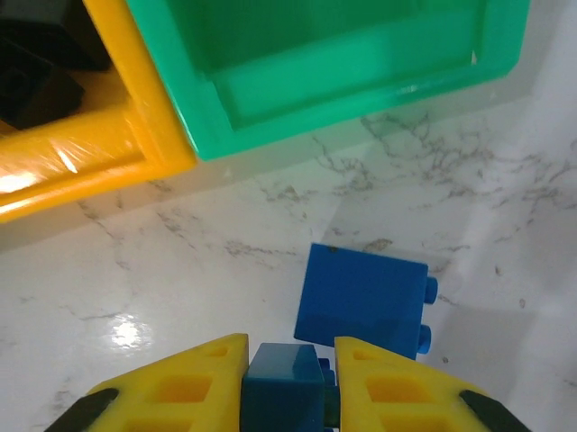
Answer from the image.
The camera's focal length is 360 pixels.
In this image, the depth of pixel (362, 269) is roughly 113 mm.
The Euclidean distance from pixel (298, 361) to pixel (530, 350) measures 99 mm.
The image puts pixel (96, 166) at a depth of 128 mm.
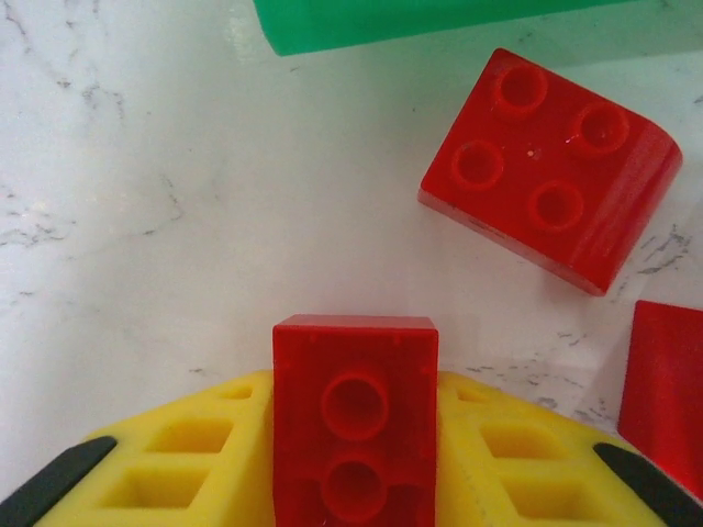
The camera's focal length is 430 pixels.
In this image, the depth of pixel (105, 142) is roughly 113 mm.
The Euclidean distance from pixel (372, 126) to pixel (105, 142) measures 71 mm.
The image puts pixel (404, 403) at a depth of 82 mm.
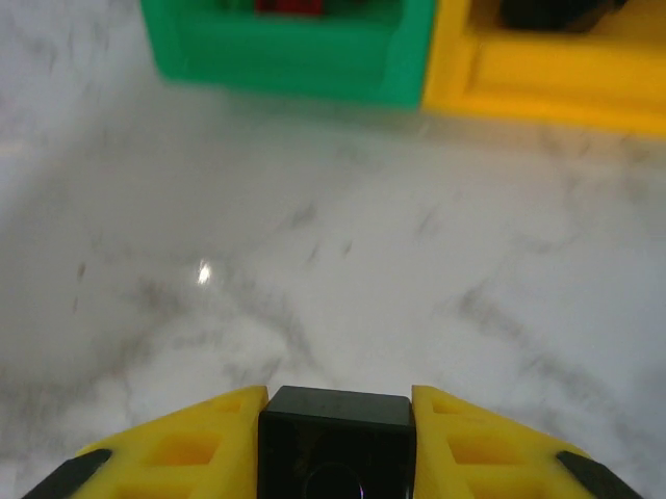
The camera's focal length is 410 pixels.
In this image, the depth of pixel (1, 227) is roughly 217 mm.
The Euclidean distance from pixel (358, 168) to pixel (1, 227) measures 193 mm.
The image puts pixel (640, 26) at a depth of 187 mm.
